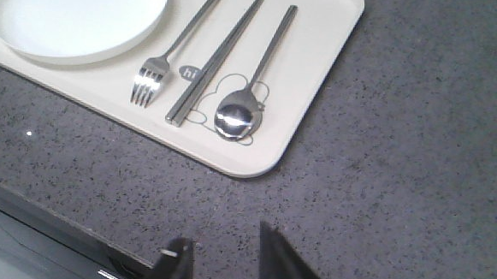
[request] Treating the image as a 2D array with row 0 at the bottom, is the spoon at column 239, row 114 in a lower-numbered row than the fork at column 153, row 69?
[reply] yes
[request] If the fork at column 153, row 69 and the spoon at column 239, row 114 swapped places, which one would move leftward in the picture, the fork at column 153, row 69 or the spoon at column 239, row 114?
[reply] the spoon
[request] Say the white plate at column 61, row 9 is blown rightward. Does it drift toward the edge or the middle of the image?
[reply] the middle
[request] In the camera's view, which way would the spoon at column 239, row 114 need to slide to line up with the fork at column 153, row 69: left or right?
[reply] left
